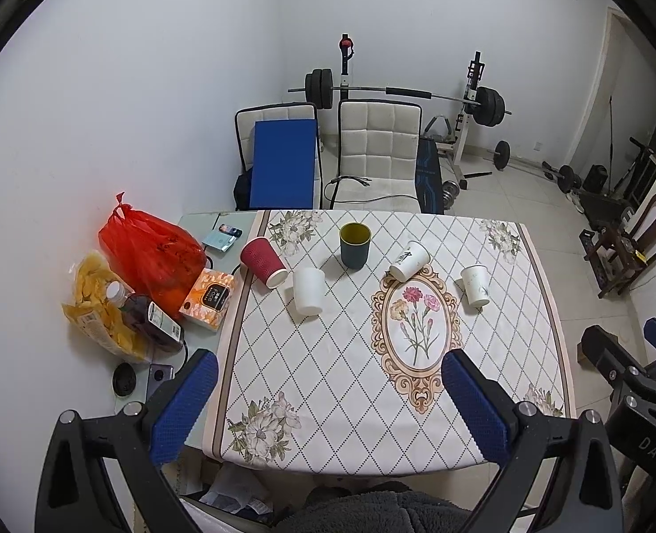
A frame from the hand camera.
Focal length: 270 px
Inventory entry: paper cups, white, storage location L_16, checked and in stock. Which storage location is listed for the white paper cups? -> Location L_16
is the camera less than 10 inches away from the plain white cup at (x=308, y=290)
Answer yes or no. -> no
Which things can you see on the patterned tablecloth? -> There are a red cup, a dark cup with a yellowish inside, a plain white cup and two printed white cups.
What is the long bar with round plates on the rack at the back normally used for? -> Weight lifting
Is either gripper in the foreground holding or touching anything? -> No, the grippers' blue-padded jaws are open and appear to be holding nothing.
How far from the barbell rack at (x=472, y=102) is the plain white cup at (x=308, y=290)? -> Roughly 81.6 inches.
